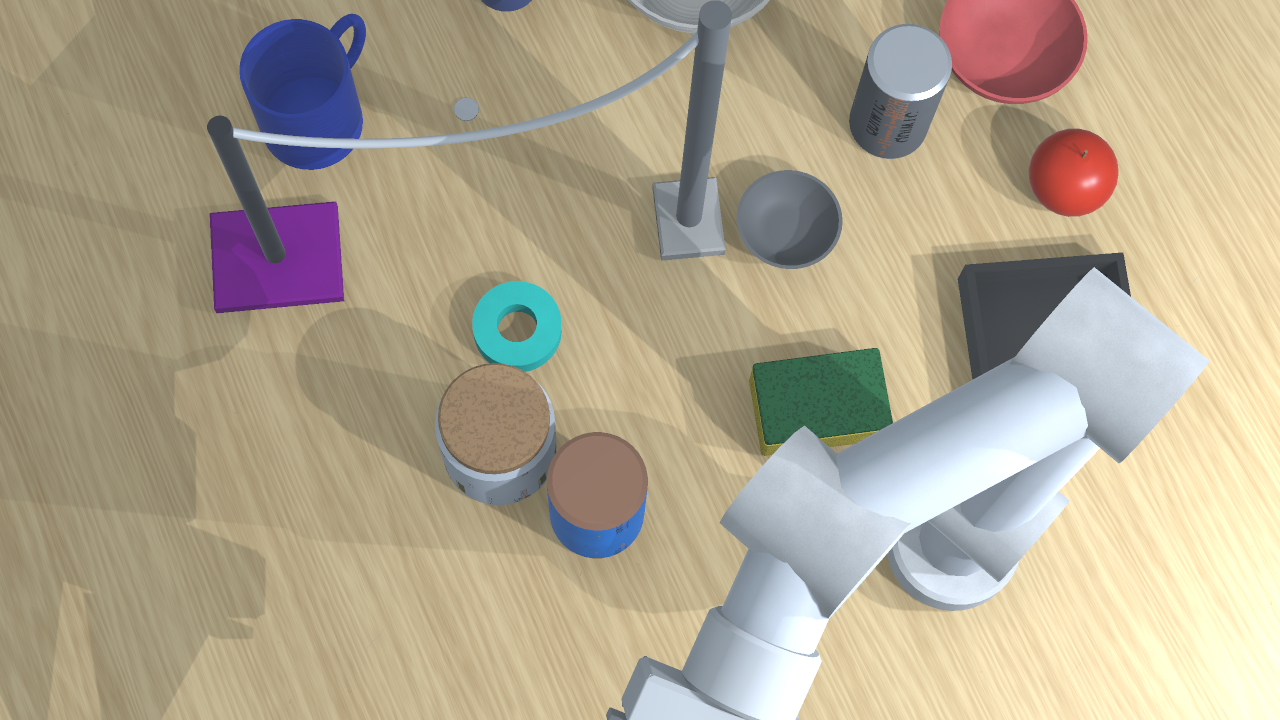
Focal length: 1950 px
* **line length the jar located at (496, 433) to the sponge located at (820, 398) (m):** 0.26
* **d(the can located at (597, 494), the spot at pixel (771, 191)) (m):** 0.33
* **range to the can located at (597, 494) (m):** 1.42
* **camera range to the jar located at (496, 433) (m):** 1.44
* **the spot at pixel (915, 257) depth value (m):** 1.60
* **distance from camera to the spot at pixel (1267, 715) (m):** 1.49
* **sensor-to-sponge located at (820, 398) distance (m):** 1.52
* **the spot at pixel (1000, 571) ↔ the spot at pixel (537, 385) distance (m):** 0.36
